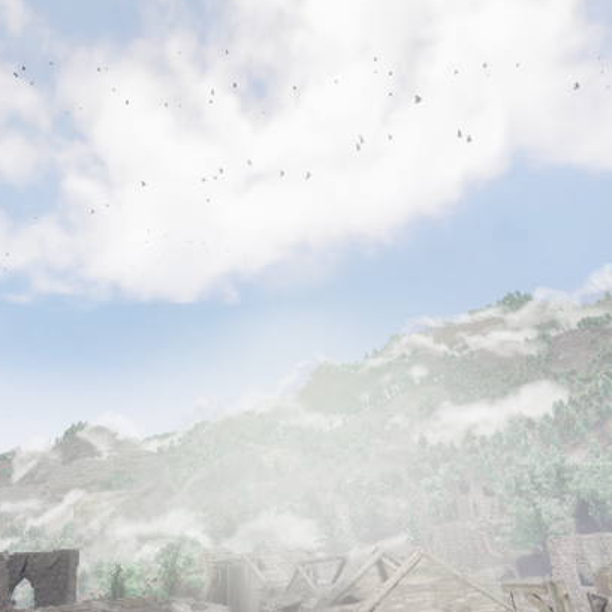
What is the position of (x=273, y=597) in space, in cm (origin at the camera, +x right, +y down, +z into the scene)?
(-330, 2796, 4570)

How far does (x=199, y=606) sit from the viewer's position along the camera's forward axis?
52.8 feet

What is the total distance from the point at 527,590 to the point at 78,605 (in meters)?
16.6

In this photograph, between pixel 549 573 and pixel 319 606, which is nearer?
pixel 319 606

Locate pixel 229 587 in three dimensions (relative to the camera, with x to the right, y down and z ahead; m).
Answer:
(-8.47, 30.73, 51.89)

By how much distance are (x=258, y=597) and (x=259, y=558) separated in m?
6.74

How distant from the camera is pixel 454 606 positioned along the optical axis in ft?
75.6

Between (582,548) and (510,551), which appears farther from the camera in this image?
(510,551)

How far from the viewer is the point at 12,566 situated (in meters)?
31.9

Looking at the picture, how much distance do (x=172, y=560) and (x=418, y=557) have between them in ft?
209

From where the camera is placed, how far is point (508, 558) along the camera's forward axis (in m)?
72.8

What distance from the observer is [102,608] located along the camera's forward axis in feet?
56.4

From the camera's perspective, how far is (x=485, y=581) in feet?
211

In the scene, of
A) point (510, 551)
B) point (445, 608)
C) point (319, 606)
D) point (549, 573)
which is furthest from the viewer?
point (510, 551)

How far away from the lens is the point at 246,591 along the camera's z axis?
172ft

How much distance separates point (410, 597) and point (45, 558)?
2549cm

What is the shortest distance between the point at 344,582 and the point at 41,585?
20.8 metres

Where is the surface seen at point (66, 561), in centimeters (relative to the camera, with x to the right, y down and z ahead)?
(-1708, 1827, 3342)

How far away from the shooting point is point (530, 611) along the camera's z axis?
2534cm

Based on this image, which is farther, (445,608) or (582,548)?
(582,548)

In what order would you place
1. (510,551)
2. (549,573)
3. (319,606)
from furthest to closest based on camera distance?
(510,551) > (549,573) > (319,606)

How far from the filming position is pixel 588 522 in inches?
3094

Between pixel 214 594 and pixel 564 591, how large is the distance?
175ft
